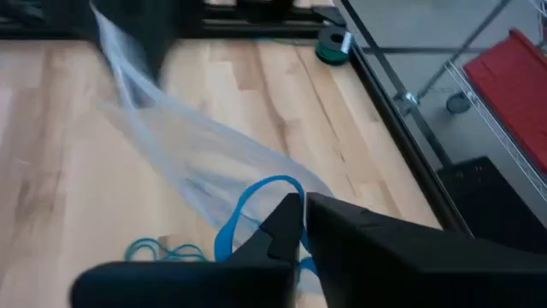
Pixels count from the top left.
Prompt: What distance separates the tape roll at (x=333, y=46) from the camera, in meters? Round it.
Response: 0.48

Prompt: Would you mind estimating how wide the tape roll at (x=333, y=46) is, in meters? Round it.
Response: 0.06

